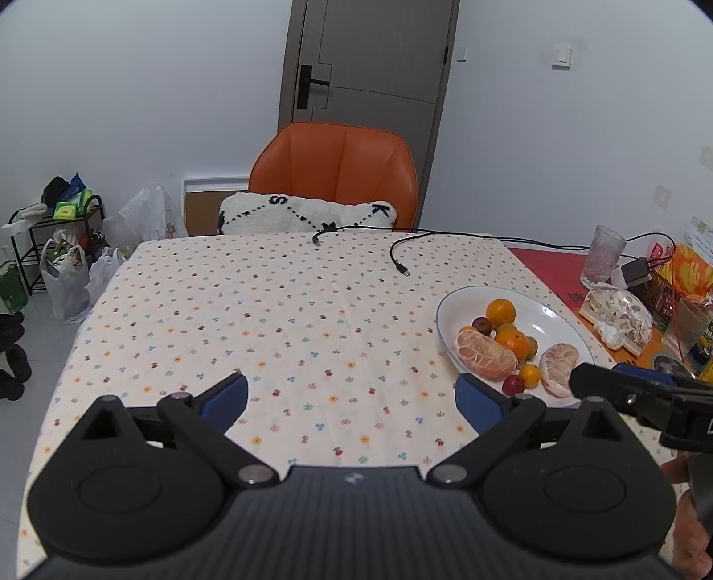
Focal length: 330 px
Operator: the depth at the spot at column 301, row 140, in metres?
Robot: 0.88
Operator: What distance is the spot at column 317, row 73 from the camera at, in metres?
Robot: 1.37
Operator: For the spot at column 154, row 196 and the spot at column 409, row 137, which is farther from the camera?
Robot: spot at column 409, row 137
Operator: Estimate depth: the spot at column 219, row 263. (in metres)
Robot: 0.46
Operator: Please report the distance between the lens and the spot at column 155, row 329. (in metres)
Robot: 0.33
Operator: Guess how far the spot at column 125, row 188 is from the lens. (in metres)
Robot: 1.41
